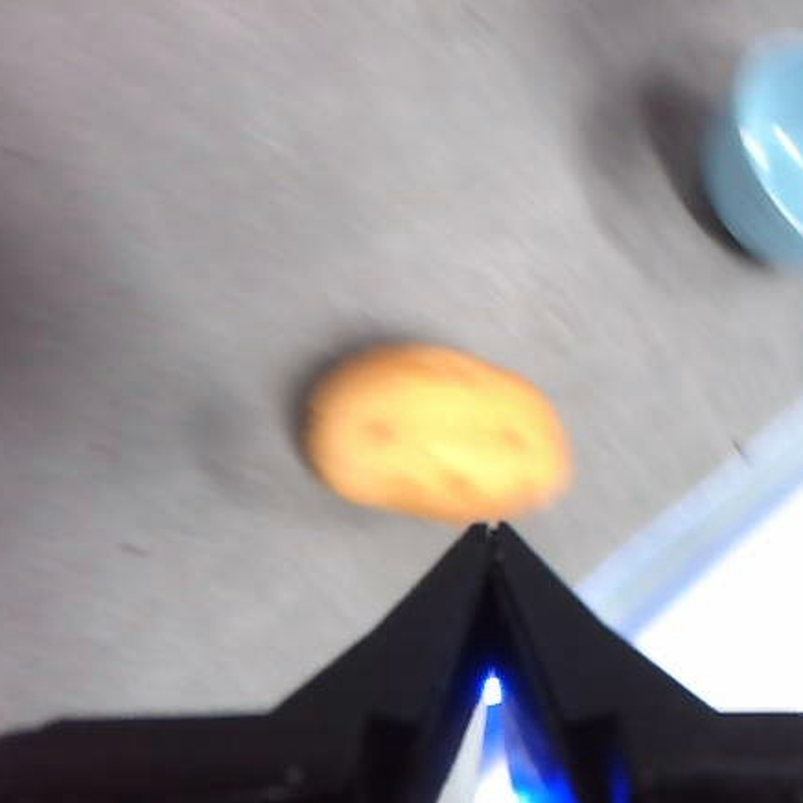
### Is 20 inches more than the distance from the fingertips to the potato at (431, 431)?
(a) Yes
(b) No
a

